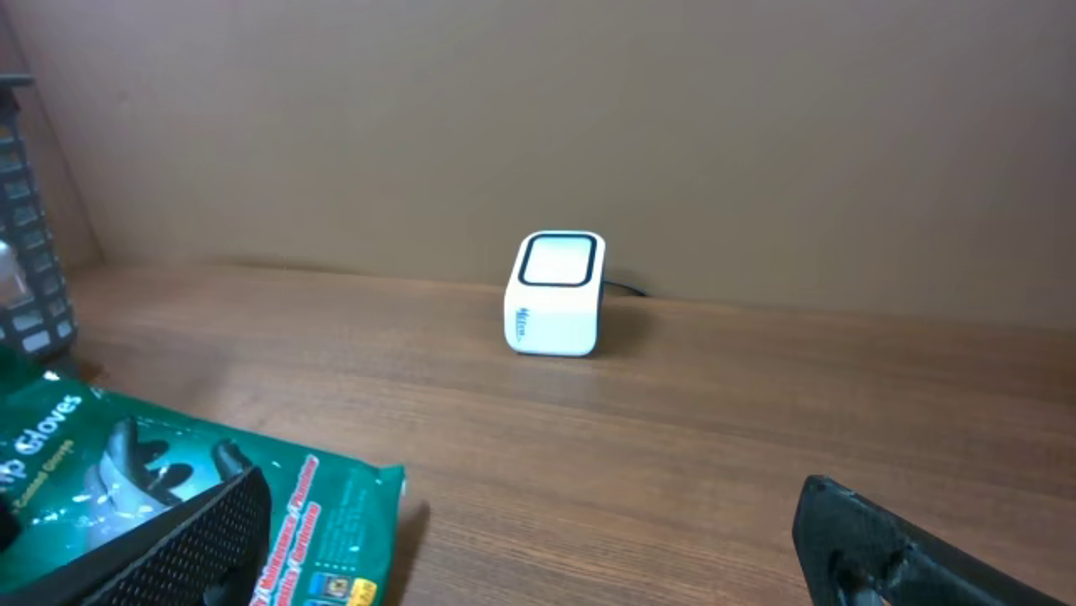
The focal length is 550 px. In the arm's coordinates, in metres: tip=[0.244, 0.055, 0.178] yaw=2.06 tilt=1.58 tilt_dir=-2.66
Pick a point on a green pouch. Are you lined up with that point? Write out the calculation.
Green pouch: pixel (110, 457)
Going straight down, the gripper lands: below the picture
Offset right in the picture ~ -0.221 m
Offset up in the picture ~ 0.145 m
Picture right, in the arm's axes = (cos(yaw), sin(yaw)) = (cos(2.06), sin(2.06)) = (-0.470, 0.883)
Picture up, in the arm's axes = (-sin(yaw), cos(yaw)) = (-0.883, -0.470)
Move = offset right * picture right + offset up * picture up = -0.221 * (-0.470, 0.883) + 0.145 * (-0.883, -0.470) = (-0.024, -0.263) m
New position = tip + move = (0.244, 0.055) + (-0.024, -0.263) = (0.220, -0.208) m
Distance to move = sqrt((-0.024)**2 + (-0.263)**2) = 0.264 m
Lined up (within 0.02 m)? 0.264 >= 0.02, so no
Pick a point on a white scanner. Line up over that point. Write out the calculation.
White scanner: pixel (555, 283)
Going straight down, the gripper lands: below the picture
Offset right in the picture ~ 0.014 m
Offset up in the picture ~ 0.414 m
Picture right, in the arm's axes = (cos(yaw), sin(yaw)) = (cos(2.06), sin(2.06)) = (-0.470, 0.883)
Picture up, in the arm's axes = (-sin(yaw), cos(yaw)) = (-0.883, -0.470)
Move = offset right * picture right + offset up * picture up = 0.014 * (-0.470, 0.883) + 0.414 * (-0.883, -0.470) = (-0.372, -0.182) m
New position = tip + move = (0.244, 0.055) + (-0.372, -0.182) = (-0.128, -0.127) m
Distance to move = sqrt((-0.372)**2 + (-0.182)**2) = 0.414 m
Lined up before moving (within 0.02 m)? 0.414 >= 0.02, so no
